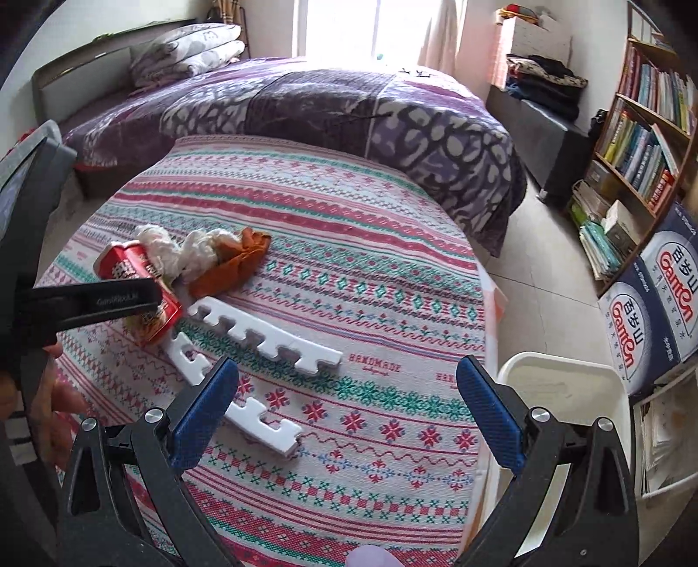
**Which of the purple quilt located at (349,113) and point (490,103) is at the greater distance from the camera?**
point (490,103)

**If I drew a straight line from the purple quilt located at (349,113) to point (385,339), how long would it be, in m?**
0.414

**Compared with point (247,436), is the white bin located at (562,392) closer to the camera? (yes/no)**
no

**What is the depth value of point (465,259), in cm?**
28.5

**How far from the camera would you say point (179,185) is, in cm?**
33.0

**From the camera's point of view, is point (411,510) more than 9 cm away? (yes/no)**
yes

